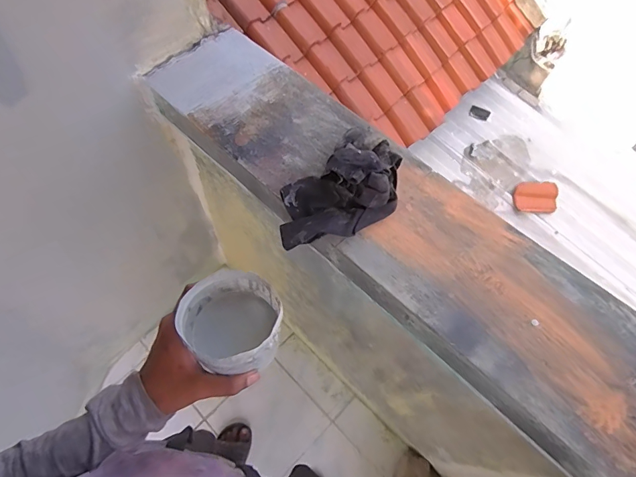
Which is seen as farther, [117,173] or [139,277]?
[139,277]

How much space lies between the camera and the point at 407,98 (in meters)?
2.50

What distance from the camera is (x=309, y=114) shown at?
73.1 cm

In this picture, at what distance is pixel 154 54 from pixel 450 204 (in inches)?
23.68

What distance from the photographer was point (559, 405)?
53.0cm

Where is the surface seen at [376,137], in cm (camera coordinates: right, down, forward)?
(9.4, -16.3, 65.6)

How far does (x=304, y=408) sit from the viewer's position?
1371 millimetres

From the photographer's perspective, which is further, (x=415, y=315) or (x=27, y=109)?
(x=27, y=109)

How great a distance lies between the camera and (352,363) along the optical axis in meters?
1.22

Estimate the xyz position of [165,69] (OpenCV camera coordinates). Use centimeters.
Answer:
(-28.7, -31.7, 75.0)

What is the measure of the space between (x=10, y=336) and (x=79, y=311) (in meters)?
0.18

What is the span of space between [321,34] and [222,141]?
1.91 metres

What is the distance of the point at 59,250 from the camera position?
106.8 cm

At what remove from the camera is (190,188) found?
1.09m

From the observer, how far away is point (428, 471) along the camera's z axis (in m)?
1.30

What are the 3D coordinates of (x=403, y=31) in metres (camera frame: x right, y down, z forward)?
(0.540, -1.324, 2.623)

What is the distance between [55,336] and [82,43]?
891mm

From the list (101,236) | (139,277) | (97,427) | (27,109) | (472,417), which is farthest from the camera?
(139,277)

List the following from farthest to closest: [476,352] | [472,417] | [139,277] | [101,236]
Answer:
[139,277], [101,236], [472,417], [476,352]

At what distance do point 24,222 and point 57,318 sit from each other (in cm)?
33.1

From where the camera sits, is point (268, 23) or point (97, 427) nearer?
point (97, 427)

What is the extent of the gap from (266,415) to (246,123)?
103.4 cm

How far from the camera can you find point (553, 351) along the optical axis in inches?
22.09
